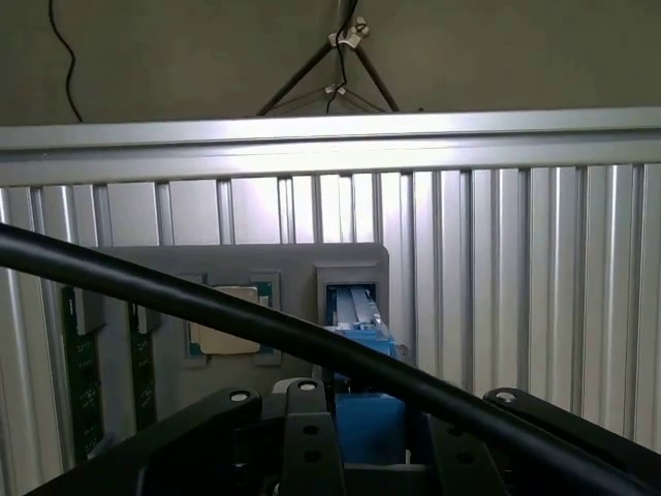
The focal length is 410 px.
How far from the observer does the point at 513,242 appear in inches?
10.88

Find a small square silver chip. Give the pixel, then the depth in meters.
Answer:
[225, 343], 0.250 meters

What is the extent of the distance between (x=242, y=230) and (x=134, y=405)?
12.8 centimetres

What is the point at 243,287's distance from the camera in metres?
0.250

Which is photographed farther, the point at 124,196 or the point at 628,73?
the point at 628,73

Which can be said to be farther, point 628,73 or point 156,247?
point 628,73

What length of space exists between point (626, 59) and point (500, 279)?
1.227 meters

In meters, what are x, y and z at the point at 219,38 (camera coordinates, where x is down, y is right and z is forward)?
(-0.555, -0.287, 1.047)

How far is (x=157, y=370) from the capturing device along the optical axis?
0.263 metres

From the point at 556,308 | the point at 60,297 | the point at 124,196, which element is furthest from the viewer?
the point at 556,308

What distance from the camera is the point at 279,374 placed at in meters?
0.266

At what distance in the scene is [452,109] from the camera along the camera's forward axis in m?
1.097

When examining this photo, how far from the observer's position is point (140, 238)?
0.855 feet

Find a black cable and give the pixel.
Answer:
(208, 304)

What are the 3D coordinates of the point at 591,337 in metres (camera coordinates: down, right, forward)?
(0.060, 0.185, 0.285)

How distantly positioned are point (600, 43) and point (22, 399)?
1.439m

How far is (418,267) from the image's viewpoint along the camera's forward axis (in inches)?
10.77

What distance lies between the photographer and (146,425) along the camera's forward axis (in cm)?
25.7

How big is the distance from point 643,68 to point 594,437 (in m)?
1.423
